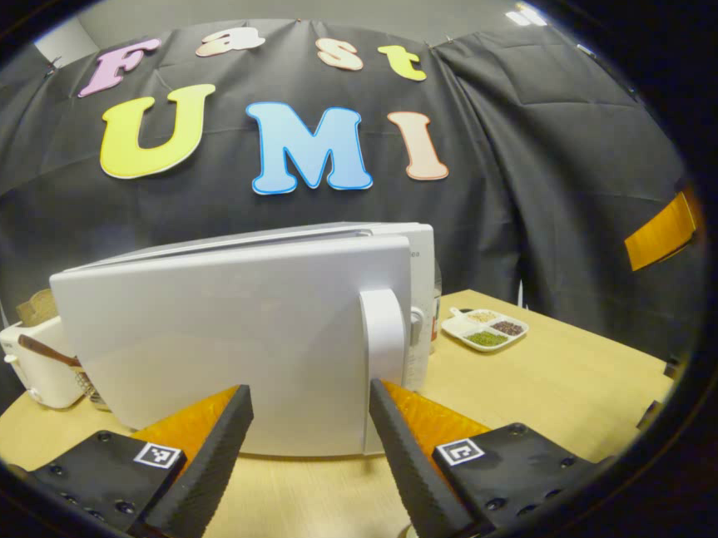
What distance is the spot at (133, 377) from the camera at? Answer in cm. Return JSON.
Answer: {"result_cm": 15.6}
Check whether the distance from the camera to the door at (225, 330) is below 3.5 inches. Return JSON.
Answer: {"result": false}
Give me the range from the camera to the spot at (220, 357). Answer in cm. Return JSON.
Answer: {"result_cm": 15.9}
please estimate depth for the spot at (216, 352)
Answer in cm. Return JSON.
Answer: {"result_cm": 15.8}
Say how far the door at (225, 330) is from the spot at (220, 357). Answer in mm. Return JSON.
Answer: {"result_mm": 28}
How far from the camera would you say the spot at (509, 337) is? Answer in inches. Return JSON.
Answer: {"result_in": 19.0}
